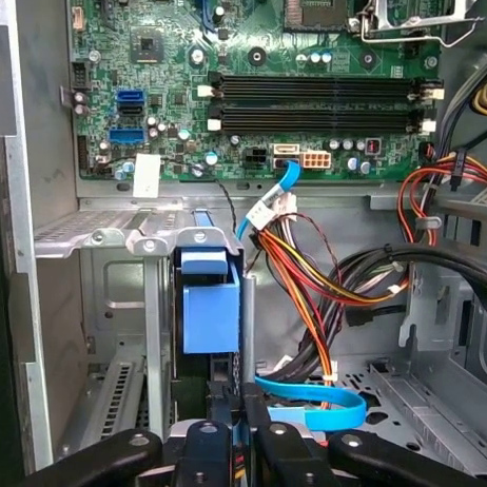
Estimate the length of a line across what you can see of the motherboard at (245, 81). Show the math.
Physical size ≈ 23.8 cm
Edge pixels: (71, 81), (436, 81)
Size in the image = 436 − 71 = 365 px
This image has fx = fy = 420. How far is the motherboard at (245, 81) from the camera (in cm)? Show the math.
Depth = focal length × physical size / size in the image = 420 × 23.8 / 365 = 27.4 cm
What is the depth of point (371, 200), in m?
0.302
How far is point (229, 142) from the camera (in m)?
0.282
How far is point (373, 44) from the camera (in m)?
0.277
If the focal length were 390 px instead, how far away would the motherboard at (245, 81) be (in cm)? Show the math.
Depth = focal length × physical size / size in the image = 390 × 23.8 / 365 = 25.4 cm
